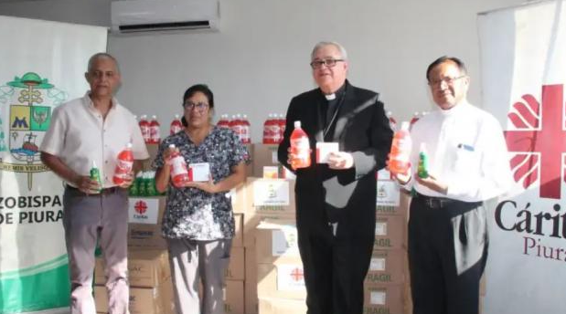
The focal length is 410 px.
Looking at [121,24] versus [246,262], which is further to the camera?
[121,24]

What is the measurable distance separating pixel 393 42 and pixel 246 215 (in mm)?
2086

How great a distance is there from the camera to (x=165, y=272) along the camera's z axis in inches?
97.2

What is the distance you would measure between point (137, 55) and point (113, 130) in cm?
226

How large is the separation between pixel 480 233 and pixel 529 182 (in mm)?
884

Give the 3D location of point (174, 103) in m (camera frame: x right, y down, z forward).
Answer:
(-1.07, -0.52, 4.05)

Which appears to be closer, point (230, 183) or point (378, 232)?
point (230, 183)

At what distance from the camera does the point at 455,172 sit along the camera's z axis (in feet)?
5.29

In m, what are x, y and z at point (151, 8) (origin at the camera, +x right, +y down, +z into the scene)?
(-1.23, -1.39, 3.84)

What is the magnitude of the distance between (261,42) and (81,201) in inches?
93.8

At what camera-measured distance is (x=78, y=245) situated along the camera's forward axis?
2.01 metres

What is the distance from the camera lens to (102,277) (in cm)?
230

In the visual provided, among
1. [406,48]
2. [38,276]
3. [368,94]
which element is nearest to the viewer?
[368,94]

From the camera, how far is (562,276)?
2177 mm

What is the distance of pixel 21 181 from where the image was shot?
2558mm

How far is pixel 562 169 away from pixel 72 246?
2.50m

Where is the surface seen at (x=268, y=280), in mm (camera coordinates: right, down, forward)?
(-85, 711, 2389)

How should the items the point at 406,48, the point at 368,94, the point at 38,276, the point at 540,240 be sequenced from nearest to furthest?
the point at 368,94, the point at 540,240, the point at 38,276, the point at 406,48

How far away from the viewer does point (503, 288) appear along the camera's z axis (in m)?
2.39

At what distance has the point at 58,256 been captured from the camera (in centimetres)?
268

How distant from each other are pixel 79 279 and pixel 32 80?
4.31ft

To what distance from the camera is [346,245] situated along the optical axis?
175cm

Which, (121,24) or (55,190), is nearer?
(55,190)
